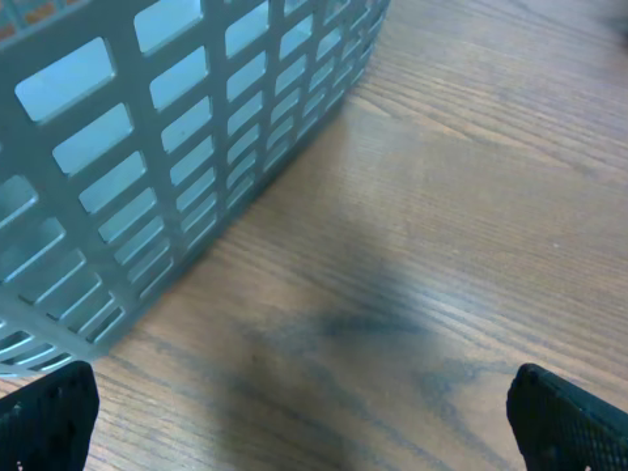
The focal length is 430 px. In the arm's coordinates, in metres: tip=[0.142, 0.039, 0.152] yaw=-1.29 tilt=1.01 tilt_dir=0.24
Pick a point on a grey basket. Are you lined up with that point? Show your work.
Grey basket: at (11, 115)
Where the gripper would land if lowered vertically: (277, 450)
Error right in the picture ≈ -0.070 m
Error up in the picture ≈ 0.054 m
Picture right, in the arm's axes = (cos(yaw), sin(yaw)) = (cos(-1.29), sin(-1.29)) = (0.277, -0.961)
Picture up, in the arm's axes = (-sin(yaw), cos(yaw)) = (0.961, 0.277)
Move = error right × picture right + error up × picture up = -0.070 × (0.277, -0.961) + 0.054 × (0.961, 0.277) = (0.033, 0.082) m
Goal = tip + move = (0.142, 0.039) + (0.033, 0.082) = (0.175, 0.121) m
Distance to move = √(0.033² + 0.082²) = 0.088 m
Lined up (within 0.02 m)? 0.088 ≥ 0.02, so no
